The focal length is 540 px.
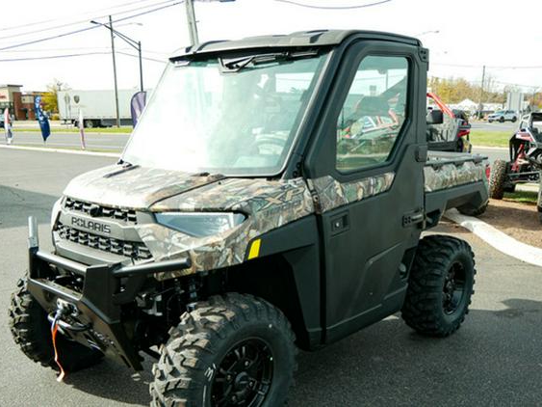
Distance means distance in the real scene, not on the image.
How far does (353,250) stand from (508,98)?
30.8 metres

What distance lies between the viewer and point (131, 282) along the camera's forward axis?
2709 millimetres

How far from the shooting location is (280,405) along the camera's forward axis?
3.12 m

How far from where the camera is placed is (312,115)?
3.07 metres

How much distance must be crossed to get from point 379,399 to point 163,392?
5.00 ft

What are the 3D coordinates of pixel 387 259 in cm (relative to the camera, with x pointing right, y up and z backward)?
(80, -39, -366)

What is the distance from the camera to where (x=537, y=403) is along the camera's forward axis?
3427 millimetres

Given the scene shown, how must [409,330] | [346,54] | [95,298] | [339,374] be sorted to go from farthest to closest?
[409,330], [339,374], [346,54], [95,298]

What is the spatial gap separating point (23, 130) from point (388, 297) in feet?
173

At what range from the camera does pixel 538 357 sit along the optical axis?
13.4 feet

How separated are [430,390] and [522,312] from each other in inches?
74.8

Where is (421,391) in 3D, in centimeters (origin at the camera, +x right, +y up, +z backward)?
(101, -127, -360)

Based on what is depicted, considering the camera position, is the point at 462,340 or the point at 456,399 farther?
the point at 462,340

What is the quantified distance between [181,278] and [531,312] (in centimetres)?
361

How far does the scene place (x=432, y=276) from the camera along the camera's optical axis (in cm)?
426

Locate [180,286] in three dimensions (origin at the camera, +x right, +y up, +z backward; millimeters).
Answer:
(-504, -464, -3015)

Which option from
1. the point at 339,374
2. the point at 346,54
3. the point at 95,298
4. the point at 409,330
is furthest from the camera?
the point at 409,330

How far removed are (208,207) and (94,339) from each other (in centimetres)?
102

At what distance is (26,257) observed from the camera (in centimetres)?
698

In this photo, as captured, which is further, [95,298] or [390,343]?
[390,343]

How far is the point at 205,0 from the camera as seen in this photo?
56.7 ft

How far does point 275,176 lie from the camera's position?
9.91ft

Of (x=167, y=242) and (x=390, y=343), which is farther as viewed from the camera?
(x=390, y=343)
